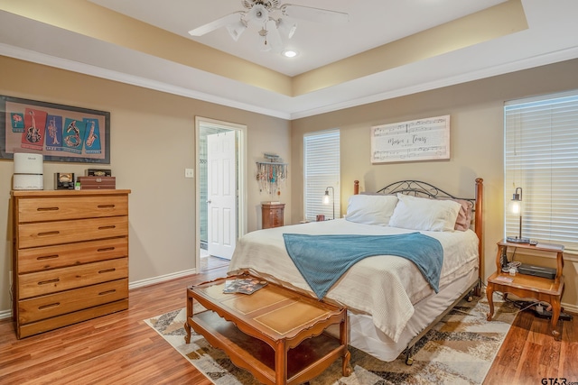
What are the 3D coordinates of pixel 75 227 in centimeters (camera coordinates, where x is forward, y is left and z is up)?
(265, 189, -31)

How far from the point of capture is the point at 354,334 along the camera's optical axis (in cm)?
196

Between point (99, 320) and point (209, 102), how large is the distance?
2.91 metres

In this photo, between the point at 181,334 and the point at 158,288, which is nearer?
the point at 181,334

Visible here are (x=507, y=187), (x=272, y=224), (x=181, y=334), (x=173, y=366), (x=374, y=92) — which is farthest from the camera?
(x=272, y=224)

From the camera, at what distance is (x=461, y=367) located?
6.49 ft

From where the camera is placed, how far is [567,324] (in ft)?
8.50

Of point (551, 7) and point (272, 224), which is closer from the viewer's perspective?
point (551, 7)

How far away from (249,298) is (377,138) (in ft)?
9.78

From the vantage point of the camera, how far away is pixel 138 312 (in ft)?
9.45

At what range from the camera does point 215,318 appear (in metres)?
2.22

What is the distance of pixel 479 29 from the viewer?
263cm

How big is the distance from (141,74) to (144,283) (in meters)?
2.43

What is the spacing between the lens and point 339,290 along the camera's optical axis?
6.60 feet

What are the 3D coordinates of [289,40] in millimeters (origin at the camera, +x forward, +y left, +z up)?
(3139, -5, 1600)

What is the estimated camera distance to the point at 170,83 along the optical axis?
12.0 ft

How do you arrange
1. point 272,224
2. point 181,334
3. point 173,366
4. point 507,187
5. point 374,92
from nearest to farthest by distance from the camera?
point 173,366
point 181,334
point 507,187
point 374,92
point 272,224

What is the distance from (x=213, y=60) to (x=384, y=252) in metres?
2.72

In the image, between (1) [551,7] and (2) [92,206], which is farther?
(2) [92,206]

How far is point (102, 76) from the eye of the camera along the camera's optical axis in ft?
10.5

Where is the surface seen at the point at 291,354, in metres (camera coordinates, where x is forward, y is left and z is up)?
(1.83, -0.01, -1.00)

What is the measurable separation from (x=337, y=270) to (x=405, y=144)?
2529 millimetres

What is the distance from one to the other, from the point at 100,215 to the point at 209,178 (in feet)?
8.37
